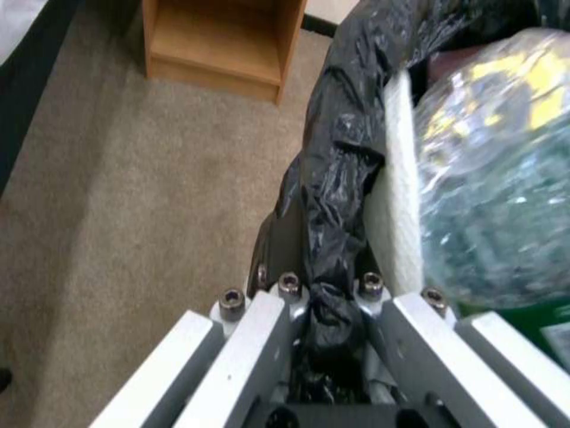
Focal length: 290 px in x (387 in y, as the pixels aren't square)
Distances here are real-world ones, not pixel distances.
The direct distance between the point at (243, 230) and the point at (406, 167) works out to 62 cm.
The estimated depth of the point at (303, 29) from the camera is 118 cm.
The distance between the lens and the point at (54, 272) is 54 cm.
